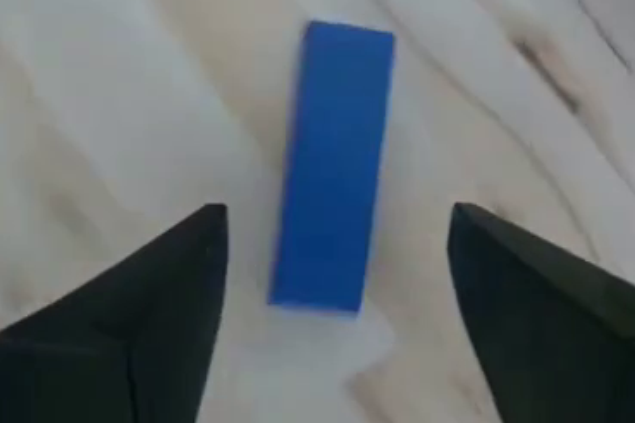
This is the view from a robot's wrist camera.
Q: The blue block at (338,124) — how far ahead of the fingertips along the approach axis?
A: 4.5 centimeters.
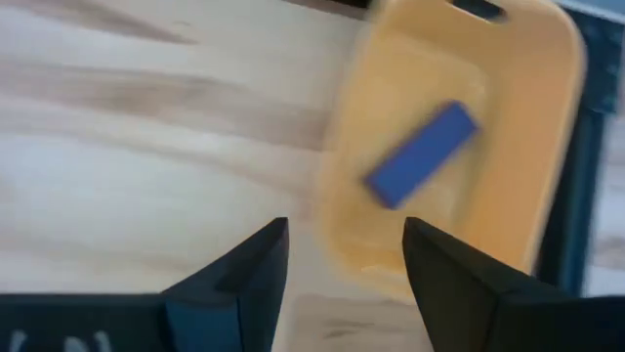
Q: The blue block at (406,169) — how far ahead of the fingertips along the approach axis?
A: 8.7 centimeters.
